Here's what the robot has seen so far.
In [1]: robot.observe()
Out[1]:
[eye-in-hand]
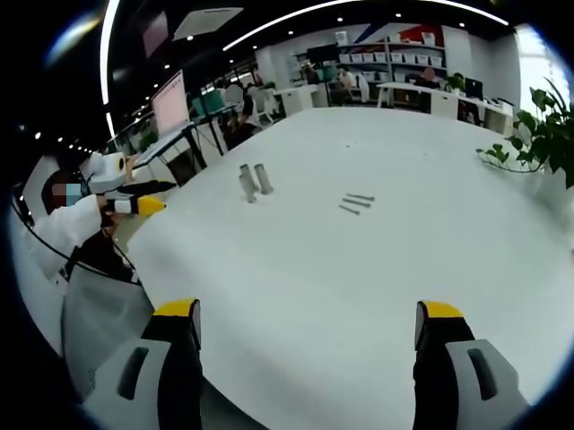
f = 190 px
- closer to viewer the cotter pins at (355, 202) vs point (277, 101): The cotter pins at (355, 202)
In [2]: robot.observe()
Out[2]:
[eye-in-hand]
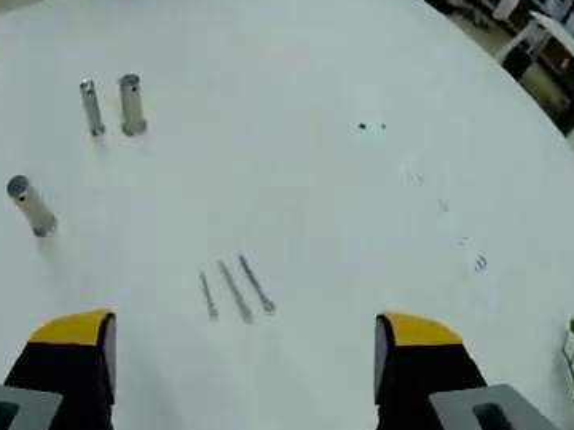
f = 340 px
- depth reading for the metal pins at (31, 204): 19.9 centimetres
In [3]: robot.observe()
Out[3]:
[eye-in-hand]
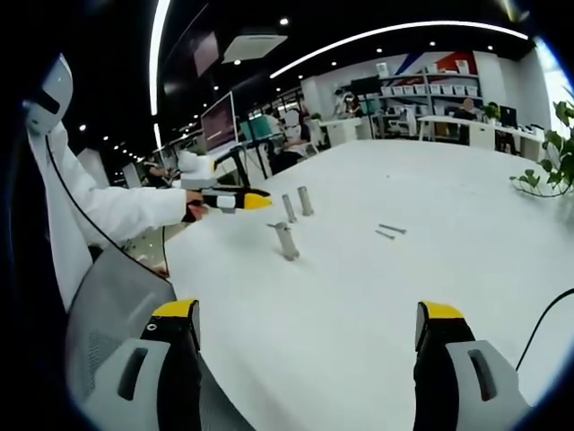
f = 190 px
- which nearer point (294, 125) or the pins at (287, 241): The pins at (287, 241)
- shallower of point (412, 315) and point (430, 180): Point (412, 315)
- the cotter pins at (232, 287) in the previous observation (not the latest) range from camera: 26.1 centimetres
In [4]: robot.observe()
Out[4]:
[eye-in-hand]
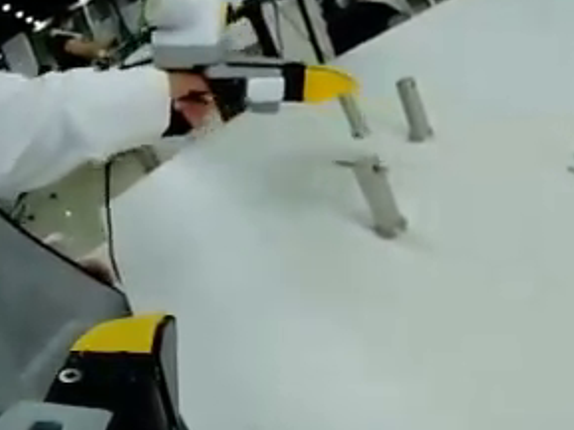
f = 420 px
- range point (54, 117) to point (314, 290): 25.2 centimetres
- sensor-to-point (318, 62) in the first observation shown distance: 287.2 centimetres
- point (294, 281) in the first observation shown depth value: 23.3 centimetres
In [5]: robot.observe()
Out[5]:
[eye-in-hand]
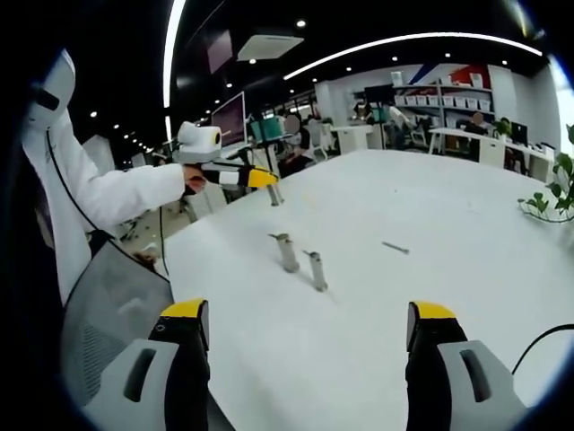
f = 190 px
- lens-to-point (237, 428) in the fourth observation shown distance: 23.5 centimetres
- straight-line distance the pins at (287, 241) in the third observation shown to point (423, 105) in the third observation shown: 534.3 centimetres
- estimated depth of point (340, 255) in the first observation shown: 24.7 centimetres
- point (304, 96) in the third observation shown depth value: 524.1 centimetres
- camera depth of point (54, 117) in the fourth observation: 31.1 centimetres
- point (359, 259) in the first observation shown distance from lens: 23.5 centimetres
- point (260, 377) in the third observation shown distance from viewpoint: 14.8 centimetres
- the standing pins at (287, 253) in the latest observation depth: 28.4 centimetres
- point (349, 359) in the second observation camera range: 25.8 centimetres
